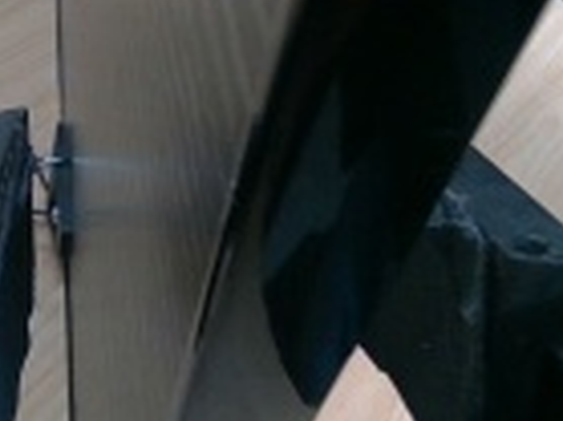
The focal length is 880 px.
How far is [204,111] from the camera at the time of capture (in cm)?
6.5

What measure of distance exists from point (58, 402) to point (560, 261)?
197 mm

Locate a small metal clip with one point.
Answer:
(62, 188)

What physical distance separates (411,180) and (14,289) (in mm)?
52

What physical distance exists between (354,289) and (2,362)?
0.132ft

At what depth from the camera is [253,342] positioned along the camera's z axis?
0.064 metres

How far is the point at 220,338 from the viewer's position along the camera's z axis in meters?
0.065

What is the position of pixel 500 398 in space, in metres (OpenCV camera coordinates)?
(0.020, 0.017, 0.088)

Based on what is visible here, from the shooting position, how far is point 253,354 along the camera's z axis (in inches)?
2.58

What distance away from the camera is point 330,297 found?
0.205ft

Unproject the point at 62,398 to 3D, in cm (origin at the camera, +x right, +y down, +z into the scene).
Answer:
(-6.4, 5.5, 25.3)

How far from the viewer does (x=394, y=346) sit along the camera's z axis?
0.102 meters

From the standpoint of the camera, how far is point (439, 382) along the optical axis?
94 mm

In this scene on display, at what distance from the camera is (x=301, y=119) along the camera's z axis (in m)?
0.051
